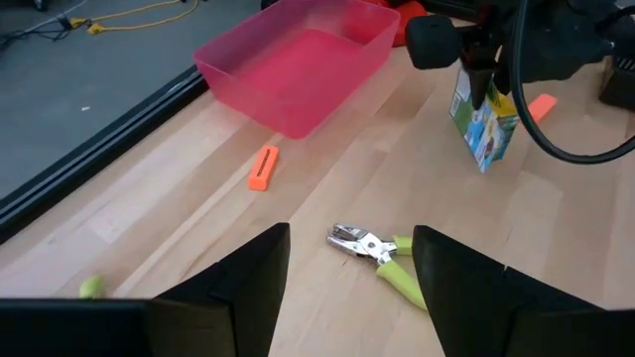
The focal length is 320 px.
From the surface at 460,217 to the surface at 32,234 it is 45.7 cm.
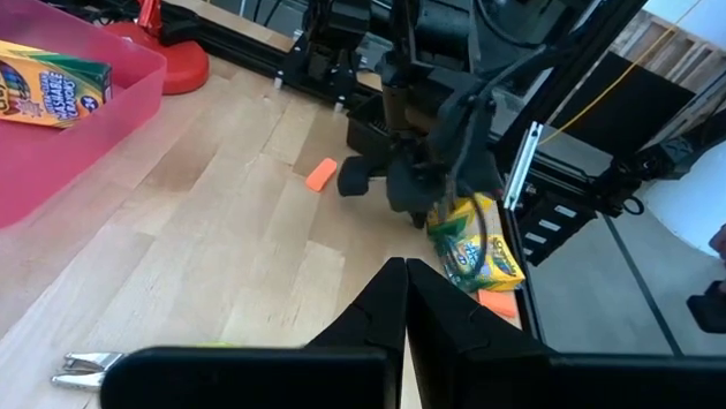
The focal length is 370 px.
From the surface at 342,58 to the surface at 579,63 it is 36.2 cm.
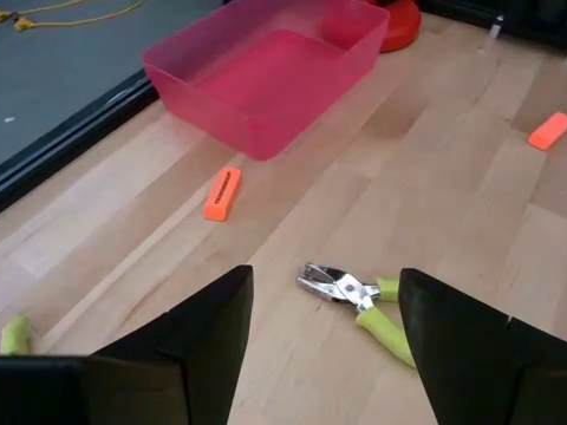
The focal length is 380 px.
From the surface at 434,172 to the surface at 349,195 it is 9.5 cm.
